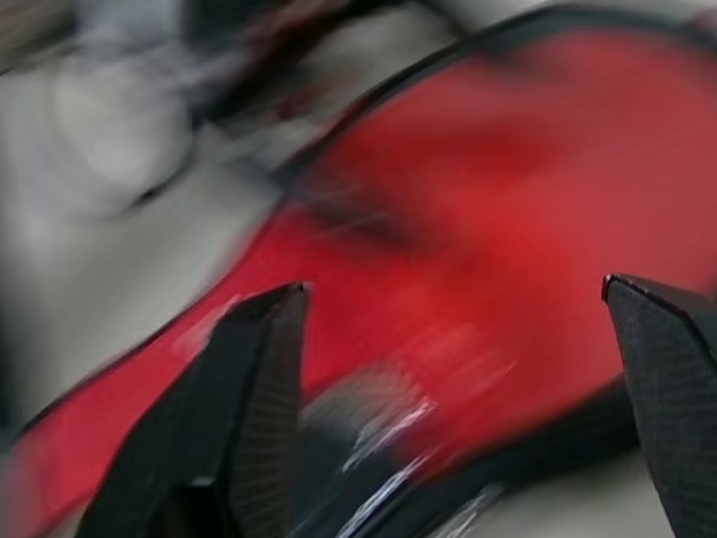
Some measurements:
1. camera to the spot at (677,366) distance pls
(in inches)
3.1
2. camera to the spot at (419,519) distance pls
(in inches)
6.7
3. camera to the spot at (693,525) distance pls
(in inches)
2.9
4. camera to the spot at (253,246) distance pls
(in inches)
9.7
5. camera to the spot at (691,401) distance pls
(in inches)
2.9
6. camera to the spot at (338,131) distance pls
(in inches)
10.1
